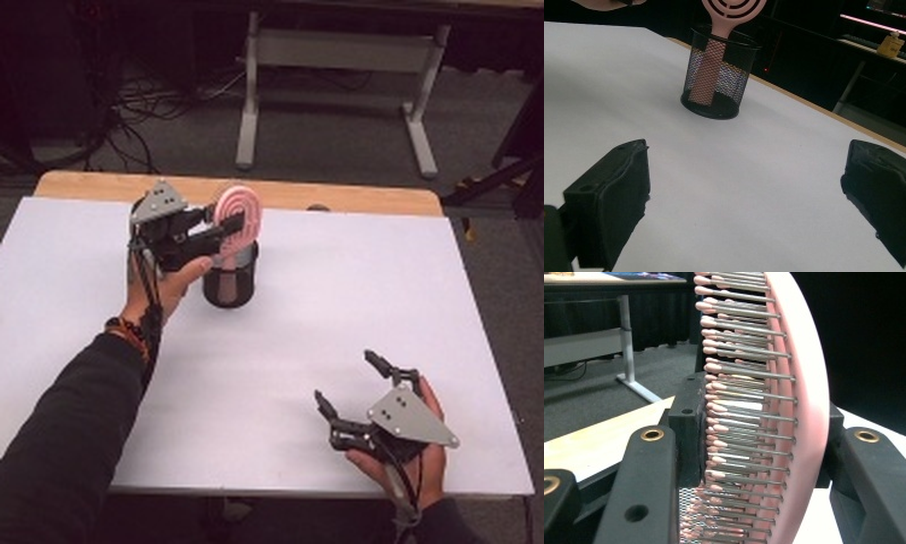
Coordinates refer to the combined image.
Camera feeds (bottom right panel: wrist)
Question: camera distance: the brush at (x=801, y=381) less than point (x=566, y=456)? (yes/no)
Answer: yes

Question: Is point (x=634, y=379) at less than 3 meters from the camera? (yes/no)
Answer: yes

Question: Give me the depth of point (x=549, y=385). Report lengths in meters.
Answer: 1.73

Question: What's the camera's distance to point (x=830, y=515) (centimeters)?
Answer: 29

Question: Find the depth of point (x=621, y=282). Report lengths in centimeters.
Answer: 100

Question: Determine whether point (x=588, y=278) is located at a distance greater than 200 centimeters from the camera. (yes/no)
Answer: no

